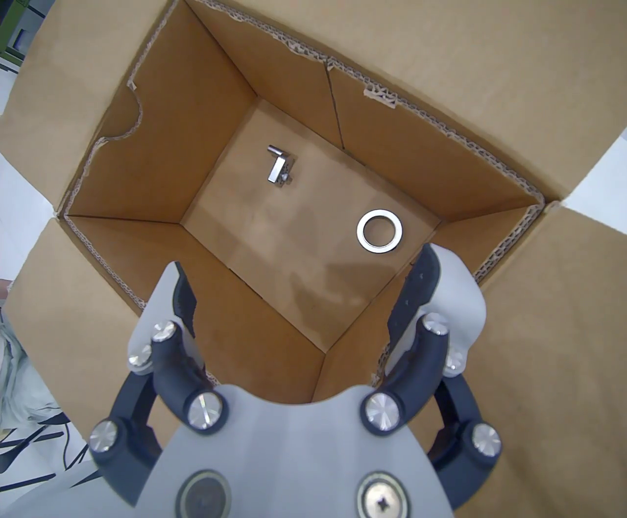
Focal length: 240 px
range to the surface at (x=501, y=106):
10.9 centimetres.
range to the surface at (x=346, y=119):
20.3 centimetres.
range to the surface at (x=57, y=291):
20.1 centimetres.
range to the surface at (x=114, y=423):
6.4 centimetres.
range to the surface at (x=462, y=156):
13.5 centimetres.
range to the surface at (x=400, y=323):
9.0 centimetres.
